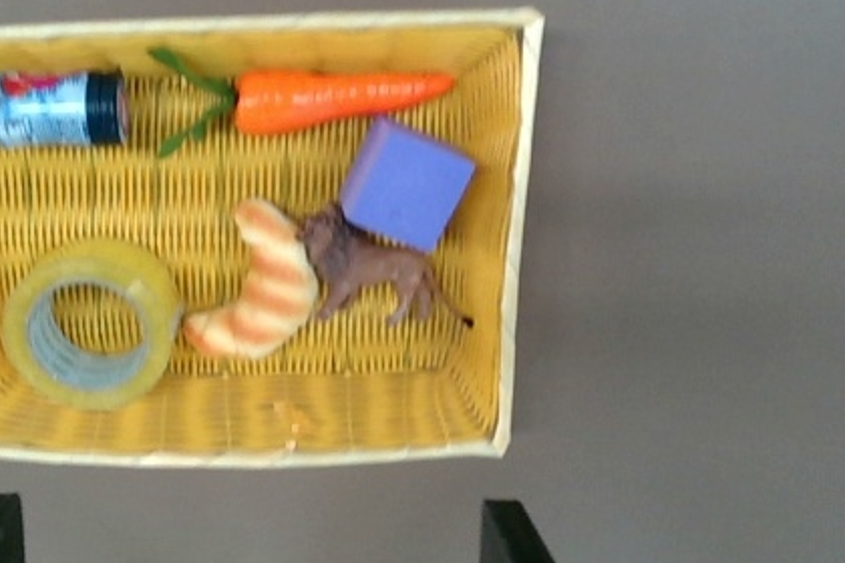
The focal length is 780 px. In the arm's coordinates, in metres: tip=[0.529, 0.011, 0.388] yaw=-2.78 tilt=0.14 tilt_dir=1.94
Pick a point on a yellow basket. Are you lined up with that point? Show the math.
Yellow basket: at (361, 391)
Spot straight below the gripper: (288, 180)
Offset right in the image ~ 0.050 m
Offset up in the image ~ -0.151 m
Image right, in the arm's axes = (cos(yaw), sin(yaw)) = (cos(-2.78), sin(-2.78)) = (-0.935, -0.354)
Image up, in the arm's axes = (-sin(yaw), cos(yaw)) = (0.354, -0.935)
Move = offset right * image right + offset up * image up = 0.050 * (-0.935, -0.354) + (-0.151) * (0.354, -0.935) = (-0.100, 0.123) m
New position = tip + move = (0.529, 0.011) + (-0.100, 0.123) = (0.429, 0.134) m
Distance to move = sqrt((-0.100)**2 + 0.123**2) = 0.159 m
Lined up (within 0.02 m)? 0.159 >= 0.02, so no
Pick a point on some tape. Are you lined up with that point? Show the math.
Tape: at (75, 377)
Spot straight below the gripper: (288, 180)
Offset right in the image ~ -0.152 m
Offset up in the image ~ -0.133 m
Image right, in the arm's axes = (cos(yaw), sin(yaw)) = (cos(-2.78), sin(-2.78)) = (-0.935, -0.354)
Image up, in the arm's axes = (-sin(yaw), cos(yaw)) = (0.354, -0.935)
Move = offset right * image right + offset up * image up = -0.152 * (-0.935, -0.354) + (-0.133) * (0.354, -0.935) = (0.095, 0.178) m
New position = tip + move = (0.529, 0.011) + (0.095, 0.178) = (0.624, 0.189) m
Distance to move = sqrt(0.095**2 + 0.178**2) = 0.202 m
Lined up (within 0.02 m)? 0.202 >= 0.02, so no
